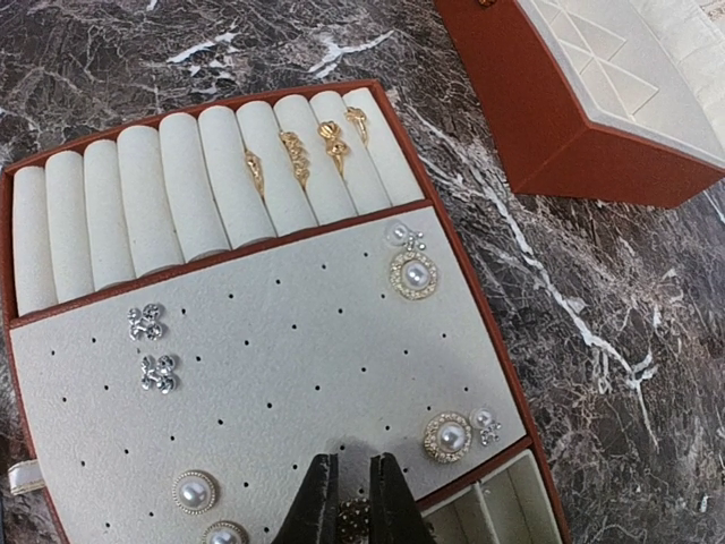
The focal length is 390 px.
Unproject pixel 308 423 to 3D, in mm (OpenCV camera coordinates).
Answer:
(-12, 41, 101)

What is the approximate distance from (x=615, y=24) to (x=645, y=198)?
0.567 ft

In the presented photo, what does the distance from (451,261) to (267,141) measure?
7.6 cm

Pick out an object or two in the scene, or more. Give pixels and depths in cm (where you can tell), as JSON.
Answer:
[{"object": "small dark-gold beaded stud", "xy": [354, 521]}, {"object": "flat brown tray", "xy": [283, 340], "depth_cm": 10.7}]

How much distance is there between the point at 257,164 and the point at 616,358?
189 mm

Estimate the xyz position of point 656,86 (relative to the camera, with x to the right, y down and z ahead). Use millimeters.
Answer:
(237, -145, 213)

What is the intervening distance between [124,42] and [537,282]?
24.1cm

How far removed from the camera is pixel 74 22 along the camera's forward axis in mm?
153

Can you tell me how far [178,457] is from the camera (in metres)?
0.09

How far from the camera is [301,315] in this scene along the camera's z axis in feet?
0.36

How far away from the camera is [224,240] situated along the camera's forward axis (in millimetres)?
114

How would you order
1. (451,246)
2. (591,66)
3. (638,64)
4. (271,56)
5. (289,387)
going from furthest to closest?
(638,64), (591,66), (271,56), (451,246), (289,387)

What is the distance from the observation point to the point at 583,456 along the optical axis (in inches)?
5.60

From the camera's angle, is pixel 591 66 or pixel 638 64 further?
pixel 638 64

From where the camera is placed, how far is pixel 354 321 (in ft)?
0.37

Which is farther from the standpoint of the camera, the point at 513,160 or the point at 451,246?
the point at 513,160

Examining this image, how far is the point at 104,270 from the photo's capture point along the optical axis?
3.95 inches

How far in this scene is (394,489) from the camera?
2.85 inches
